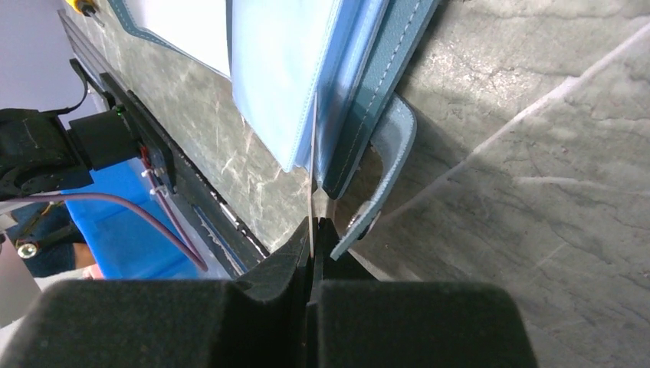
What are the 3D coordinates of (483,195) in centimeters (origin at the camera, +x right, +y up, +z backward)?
(4.5, -0.4, -9.7)

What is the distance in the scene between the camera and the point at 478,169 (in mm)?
95

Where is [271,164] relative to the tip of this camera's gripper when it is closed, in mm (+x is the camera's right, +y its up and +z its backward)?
(-28, 29, -42)

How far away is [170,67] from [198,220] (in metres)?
0.18

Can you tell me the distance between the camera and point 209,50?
0.526 feet

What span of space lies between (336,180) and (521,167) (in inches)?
2.79

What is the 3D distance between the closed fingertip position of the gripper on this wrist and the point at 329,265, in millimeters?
61

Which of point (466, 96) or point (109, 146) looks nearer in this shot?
point (466, 96)

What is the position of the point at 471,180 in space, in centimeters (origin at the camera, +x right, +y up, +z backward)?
(4.1, 0.1, -9.8)

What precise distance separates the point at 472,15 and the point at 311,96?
0.06m

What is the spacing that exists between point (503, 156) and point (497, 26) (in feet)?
0.10

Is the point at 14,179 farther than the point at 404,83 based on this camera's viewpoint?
Yes

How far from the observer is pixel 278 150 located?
152 mm

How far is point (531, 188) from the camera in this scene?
8.6cm

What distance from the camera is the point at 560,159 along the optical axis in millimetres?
78

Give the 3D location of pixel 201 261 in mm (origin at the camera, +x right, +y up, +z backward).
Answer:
(-182, -112, -466)

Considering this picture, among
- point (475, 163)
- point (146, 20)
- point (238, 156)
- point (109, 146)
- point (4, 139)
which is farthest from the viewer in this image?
point (109, 146)

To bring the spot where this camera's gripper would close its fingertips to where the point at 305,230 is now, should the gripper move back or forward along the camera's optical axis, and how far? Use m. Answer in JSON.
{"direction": "back", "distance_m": 0.027}

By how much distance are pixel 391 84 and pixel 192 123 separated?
21.5cm

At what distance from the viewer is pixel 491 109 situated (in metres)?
0.09

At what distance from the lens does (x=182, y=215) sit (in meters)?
0.43

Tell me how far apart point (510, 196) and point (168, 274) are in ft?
1.71

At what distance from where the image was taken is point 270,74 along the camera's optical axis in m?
0.13

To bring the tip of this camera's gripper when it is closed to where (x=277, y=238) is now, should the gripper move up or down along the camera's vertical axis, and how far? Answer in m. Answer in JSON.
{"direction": "down", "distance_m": 0.020}

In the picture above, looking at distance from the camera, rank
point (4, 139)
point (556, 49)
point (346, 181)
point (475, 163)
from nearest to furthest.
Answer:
1. point (556, 49)
2. point (475, 163)
3. point (346, 181)
4. point (4, 139)

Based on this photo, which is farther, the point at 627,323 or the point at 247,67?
the point at 247,67

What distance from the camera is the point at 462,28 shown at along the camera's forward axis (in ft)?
0.27
